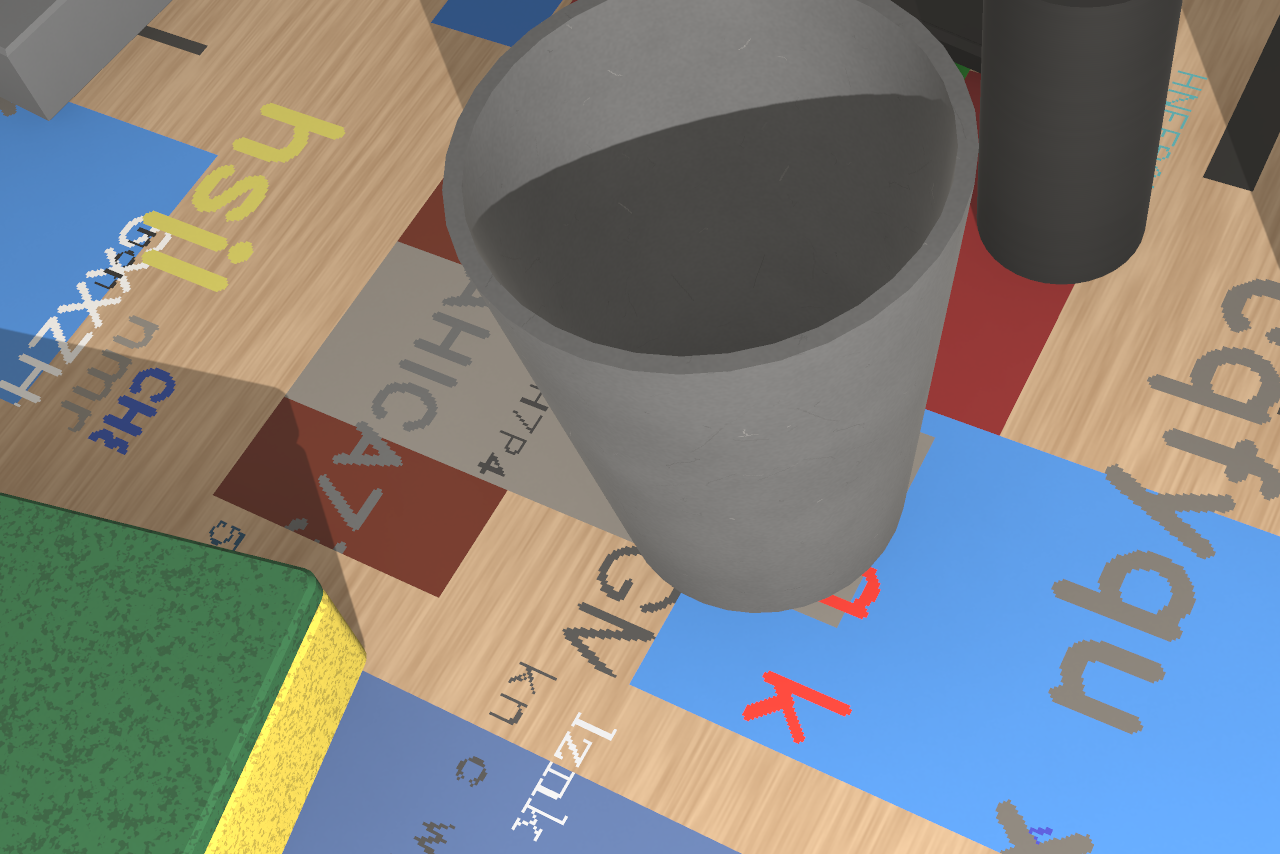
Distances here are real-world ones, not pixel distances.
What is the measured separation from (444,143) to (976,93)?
0.12m

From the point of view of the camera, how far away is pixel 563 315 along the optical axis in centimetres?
29.8

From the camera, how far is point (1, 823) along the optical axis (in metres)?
0.28

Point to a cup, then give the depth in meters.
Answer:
[723,246], 0.318 meters

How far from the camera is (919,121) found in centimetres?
26.6

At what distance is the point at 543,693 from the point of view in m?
0.32

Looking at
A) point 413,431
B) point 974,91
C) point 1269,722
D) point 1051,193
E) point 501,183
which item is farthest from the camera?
point 974,91

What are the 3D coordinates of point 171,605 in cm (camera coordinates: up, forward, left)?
(-3.2, 30.0, 8.3)

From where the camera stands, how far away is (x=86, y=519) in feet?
1.03

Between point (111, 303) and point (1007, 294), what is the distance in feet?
0.66

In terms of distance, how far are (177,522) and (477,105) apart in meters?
0.13

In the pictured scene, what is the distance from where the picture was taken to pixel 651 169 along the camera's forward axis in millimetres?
300

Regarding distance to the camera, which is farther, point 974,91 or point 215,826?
point 974,91

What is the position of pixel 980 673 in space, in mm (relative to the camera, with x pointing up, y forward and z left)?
(-45, 308, -62)

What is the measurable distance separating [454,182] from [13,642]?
0.12 meters

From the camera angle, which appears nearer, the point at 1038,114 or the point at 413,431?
the point at 1038,114

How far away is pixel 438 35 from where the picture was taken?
0.42 meters

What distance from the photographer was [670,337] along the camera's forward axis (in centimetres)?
33.1
